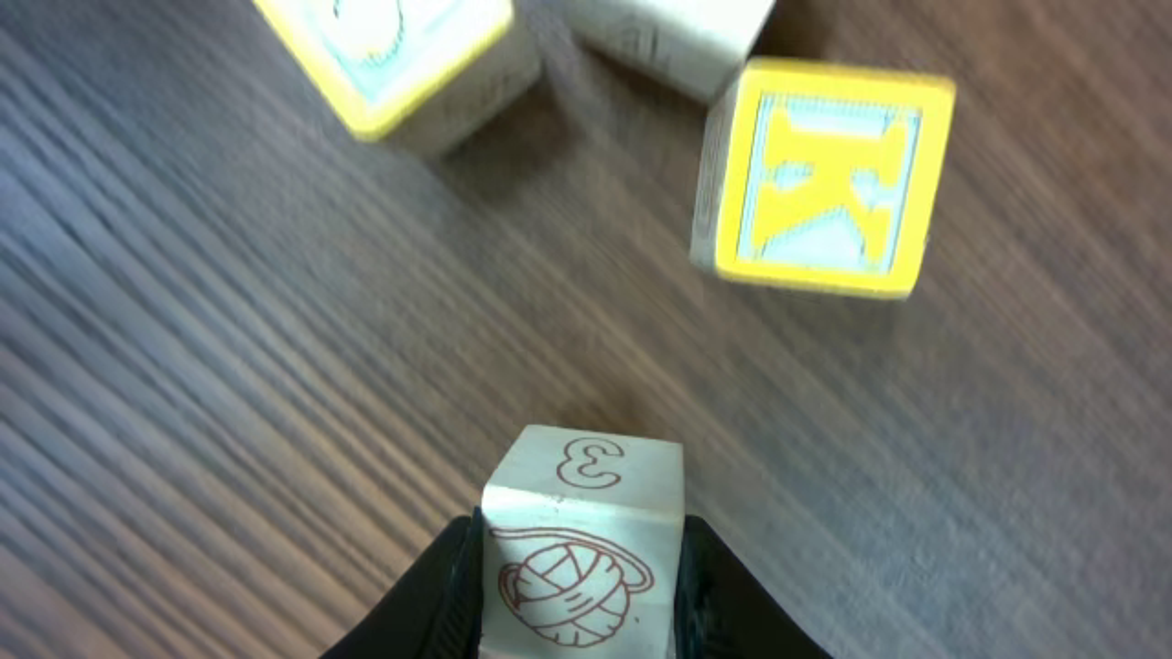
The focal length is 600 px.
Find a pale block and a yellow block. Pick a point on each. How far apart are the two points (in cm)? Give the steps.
Pale block: pixel (583, 493), depth ≈ 8.7 cm
Yellow block: pixel (828, 134), depth ≈ 8.2 cm
Difference in the image plane ≈ 6.1 cm
Depth difference = 8.7 - 8.2 = 0.5 cm
Total distance = √(difference in the image plane² + depth difference²) = √(6.1² + 0.5²) = 6.1 cm
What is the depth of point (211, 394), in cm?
12.8
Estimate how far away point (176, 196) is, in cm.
12.1
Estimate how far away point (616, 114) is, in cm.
11.3
